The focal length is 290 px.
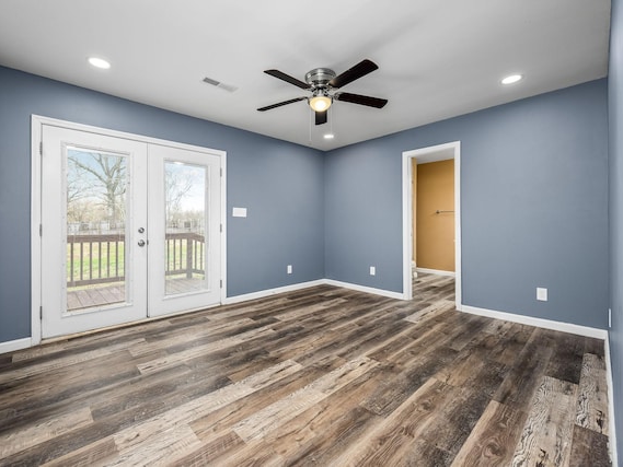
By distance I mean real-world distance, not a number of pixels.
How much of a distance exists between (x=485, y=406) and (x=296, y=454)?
1.24 meters

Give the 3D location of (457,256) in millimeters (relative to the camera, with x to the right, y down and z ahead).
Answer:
(1916, 306, 3950)

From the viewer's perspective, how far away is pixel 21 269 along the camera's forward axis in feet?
8.31

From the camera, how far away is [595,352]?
269 cm

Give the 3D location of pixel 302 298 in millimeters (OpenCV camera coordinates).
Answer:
(-151, 1002, 4475)

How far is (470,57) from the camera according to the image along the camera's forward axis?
2560 millimetres

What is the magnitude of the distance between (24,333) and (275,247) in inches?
122

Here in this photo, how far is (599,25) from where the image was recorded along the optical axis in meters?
2.20

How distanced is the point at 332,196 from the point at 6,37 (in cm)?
440

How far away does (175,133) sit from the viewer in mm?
3550

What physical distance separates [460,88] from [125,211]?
388 cm

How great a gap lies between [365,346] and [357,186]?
9.77ft

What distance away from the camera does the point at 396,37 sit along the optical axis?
2.26 metres

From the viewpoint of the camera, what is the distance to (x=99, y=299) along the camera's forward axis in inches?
119

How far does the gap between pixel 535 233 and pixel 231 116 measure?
3876 mm

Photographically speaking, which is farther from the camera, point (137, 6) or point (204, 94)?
point (204, 94)

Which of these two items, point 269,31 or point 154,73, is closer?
point 269,31

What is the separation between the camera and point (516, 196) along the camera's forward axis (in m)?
3.47

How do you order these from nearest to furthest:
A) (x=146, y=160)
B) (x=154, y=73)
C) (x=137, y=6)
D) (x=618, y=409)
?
1. (x=618, y=409)
2. (x=137, y=6)
3. (x=154, y=73)
4. (x=146, y=160)

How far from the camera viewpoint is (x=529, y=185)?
3388mm

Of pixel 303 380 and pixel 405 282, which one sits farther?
pixel 405 282

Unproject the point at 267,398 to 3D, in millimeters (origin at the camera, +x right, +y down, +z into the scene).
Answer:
(-294, 1087, 1884)

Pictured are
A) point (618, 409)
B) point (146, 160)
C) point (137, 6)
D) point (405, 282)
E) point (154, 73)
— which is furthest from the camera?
point (405, 282)
